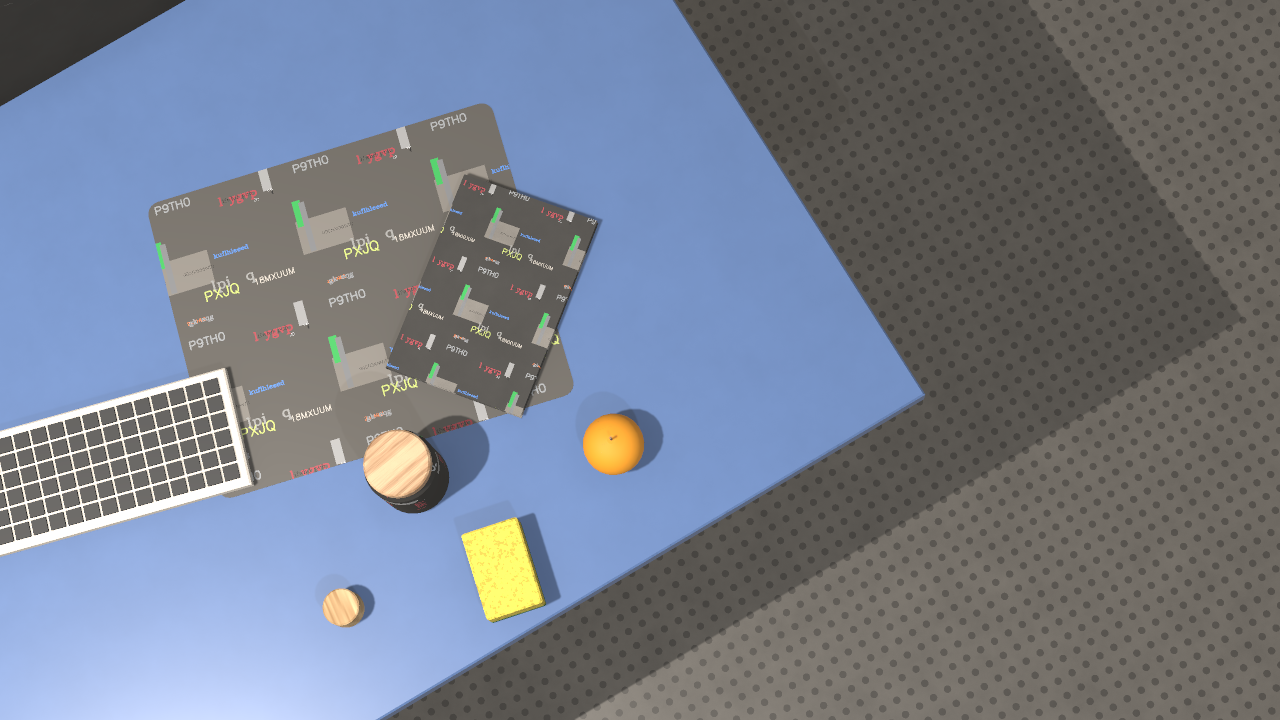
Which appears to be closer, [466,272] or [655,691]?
[466,272]

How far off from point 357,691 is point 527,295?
1.474ft

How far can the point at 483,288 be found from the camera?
7.343 ft

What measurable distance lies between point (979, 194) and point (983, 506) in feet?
1.50

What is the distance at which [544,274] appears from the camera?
7.339 feet

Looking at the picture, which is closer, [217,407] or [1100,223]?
[217,407]

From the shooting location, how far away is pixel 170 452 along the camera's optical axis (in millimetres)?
2216

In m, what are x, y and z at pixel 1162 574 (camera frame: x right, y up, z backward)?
(0.729, -0.299, -2.937)

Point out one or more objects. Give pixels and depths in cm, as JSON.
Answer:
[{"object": "jar", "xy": [406, 471], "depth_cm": 210.1}, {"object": "keyboard", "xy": [120, 461], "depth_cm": 221.8}]

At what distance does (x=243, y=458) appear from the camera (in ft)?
7.26

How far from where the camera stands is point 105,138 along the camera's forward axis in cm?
231.3

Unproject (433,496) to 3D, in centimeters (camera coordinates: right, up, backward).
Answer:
(-21.2, -14.0, -215.9)

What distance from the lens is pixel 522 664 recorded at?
297.0 cm

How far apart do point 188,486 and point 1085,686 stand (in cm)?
133.6

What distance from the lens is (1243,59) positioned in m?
3.08

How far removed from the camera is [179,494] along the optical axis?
7.241ft

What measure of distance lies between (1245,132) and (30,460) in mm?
1793
